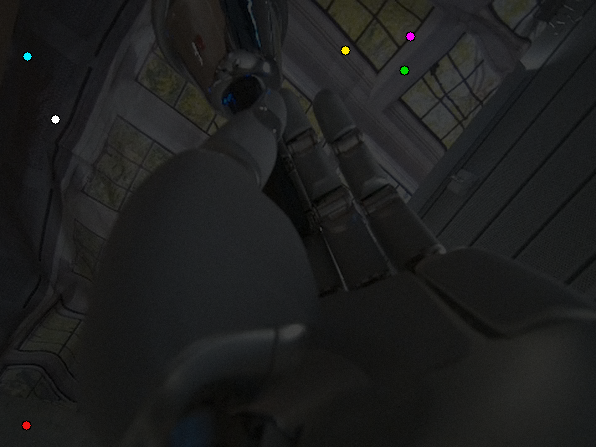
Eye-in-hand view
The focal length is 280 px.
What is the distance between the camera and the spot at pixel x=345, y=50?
20.4 inches.
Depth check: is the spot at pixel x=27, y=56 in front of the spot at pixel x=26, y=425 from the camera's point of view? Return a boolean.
True
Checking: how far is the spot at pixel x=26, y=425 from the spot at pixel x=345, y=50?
48.1 inches.
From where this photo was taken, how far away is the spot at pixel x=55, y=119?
19.2 inches.
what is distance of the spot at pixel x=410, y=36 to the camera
20.7 inches.
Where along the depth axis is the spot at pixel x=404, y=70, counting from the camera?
21.8 inches.
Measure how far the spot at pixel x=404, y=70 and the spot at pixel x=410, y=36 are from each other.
2.0 inches.
